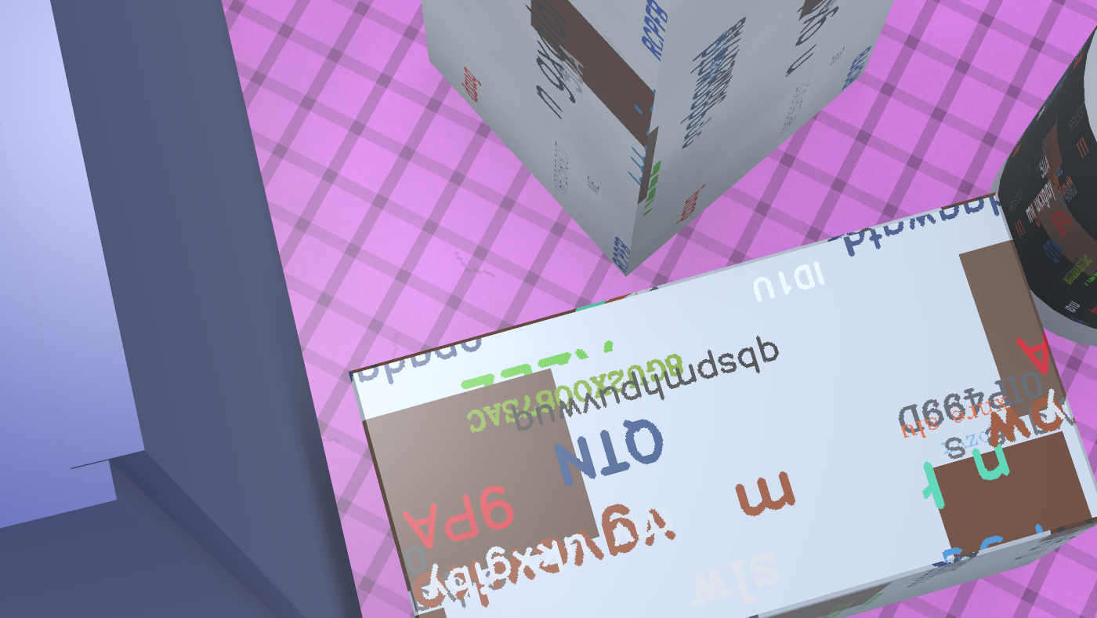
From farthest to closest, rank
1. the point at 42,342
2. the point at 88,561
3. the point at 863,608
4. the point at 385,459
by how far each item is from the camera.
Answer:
the point at 863,608, the point at 385,459, the point at 88,561, the point at 42,342

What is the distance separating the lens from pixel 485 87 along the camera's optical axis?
0.496 metres

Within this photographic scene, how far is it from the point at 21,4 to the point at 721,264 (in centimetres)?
32.4

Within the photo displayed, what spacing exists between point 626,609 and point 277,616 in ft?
0.383

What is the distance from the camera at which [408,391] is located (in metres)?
0.434

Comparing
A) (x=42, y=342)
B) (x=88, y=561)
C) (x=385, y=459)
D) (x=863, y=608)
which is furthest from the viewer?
(x=863, y=608)

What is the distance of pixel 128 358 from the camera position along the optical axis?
0.648 feet

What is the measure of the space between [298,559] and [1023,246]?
0.205 m

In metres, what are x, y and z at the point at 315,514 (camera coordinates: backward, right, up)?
(-0.415, -0.042, -0.037)

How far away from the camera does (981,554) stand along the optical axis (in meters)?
0.428

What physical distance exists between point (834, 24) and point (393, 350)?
0.412ft

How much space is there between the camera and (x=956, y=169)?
1.709 feet

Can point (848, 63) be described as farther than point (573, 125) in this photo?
Yes

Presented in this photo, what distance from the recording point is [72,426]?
0.194 metres

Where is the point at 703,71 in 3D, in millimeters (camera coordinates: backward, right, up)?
(-403, 27, 42)

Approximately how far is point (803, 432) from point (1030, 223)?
80mm

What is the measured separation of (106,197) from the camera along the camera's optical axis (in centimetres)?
21.0

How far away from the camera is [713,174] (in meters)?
0.490

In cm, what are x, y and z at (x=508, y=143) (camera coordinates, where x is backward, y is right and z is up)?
(-51.7, -0.9, 3.7)

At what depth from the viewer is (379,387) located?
434 millimetres

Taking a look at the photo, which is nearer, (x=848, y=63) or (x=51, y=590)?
(x=51, y=590)

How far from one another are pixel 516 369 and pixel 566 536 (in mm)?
33
